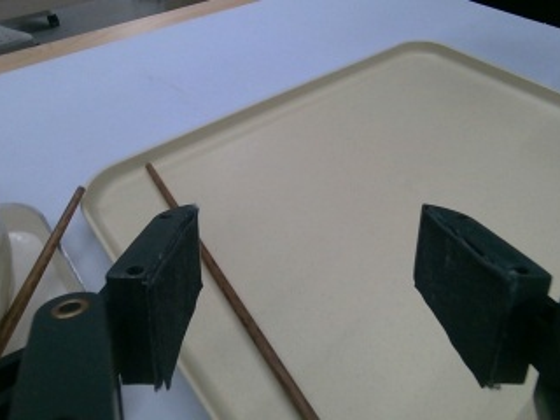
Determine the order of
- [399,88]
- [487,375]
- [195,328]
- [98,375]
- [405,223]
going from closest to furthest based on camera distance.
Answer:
[98,375] < [487,375] < [195,328] < [405,223] < [399,88]

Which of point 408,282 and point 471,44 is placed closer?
point 408,282

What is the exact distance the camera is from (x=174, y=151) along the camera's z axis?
0.28 meters

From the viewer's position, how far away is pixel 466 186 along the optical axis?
0.27m

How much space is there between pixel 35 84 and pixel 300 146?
0.26m

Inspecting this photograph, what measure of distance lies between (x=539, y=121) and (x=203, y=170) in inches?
11.25

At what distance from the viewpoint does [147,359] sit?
0.223 feet

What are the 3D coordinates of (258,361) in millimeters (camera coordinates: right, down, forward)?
(-11, 72, 181)

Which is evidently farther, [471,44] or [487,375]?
[471,44]

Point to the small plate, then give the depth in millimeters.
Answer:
(30,237), 223 millimeters

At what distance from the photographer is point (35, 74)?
1.175 feet

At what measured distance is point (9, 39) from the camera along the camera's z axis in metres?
1.48

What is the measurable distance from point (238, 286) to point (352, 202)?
9.7cm

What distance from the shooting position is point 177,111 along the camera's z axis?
1.063ft

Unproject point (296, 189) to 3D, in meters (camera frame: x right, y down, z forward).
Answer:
(0.011, -0.014, 0.261)

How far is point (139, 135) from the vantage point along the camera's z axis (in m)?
0.30

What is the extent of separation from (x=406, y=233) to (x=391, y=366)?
0.09 metres

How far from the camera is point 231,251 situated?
22.4 cm
